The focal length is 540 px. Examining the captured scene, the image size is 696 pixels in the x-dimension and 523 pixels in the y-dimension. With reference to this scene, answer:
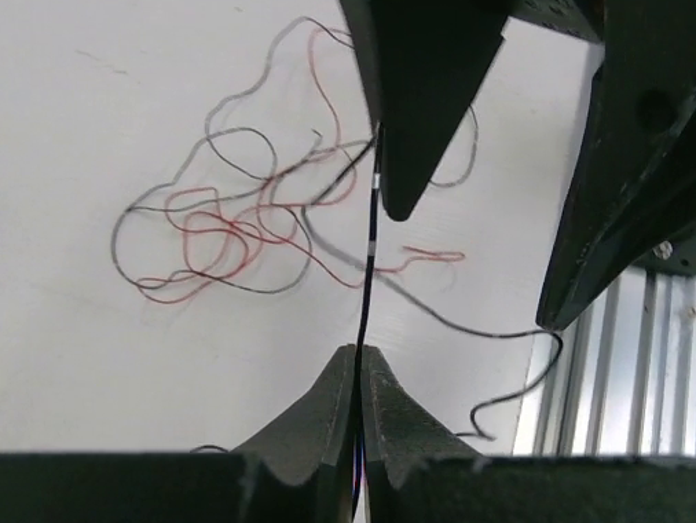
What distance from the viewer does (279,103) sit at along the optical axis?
50.0cm

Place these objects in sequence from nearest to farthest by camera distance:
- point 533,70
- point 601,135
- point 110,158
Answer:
1. point 601,135
2. point 110,158
3. point 533,70

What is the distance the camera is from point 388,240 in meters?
0.438

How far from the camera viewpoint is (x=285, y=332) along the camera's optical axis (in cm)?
40.4

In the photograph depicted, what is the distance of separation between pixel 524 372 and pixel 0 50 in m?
0.554

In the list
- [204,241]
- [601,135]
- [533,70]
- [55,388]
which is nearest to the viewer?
[601,135]

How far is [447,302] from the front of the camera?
0.416 metres

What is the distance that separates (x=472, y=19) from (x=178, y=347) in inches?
12.70

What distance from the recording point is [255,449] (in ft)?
0.255

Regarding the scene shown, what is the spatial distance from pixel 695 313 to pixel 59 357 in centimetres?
48.8

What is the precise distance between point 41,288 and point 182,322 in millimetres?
115

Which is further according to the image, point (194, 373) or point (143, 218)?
point (143, 218)

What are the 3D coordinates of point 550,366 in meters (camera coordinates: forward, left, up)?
(0.396, -0.149, -0.079)

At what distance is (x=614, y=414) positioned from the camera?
383 millimetres

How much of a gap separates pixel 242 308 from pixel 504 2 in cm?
30.6

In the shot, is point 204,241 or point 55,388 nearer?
point 55,388

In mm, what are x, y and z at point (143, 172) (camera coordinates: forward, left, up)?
(467, 177, 75)

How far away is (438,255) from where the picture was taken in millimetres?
433

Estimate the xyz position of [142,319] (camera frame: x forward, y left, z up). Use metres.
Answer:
(0.409, 0.159, -0.045)

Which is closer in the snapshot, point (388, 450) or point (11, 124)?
point (388, 450)

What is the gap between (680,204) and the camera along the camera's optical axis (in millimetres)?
106

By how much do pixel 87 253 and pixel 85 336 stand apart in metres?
0.070

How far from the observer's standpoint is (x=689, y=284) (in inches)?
16.84
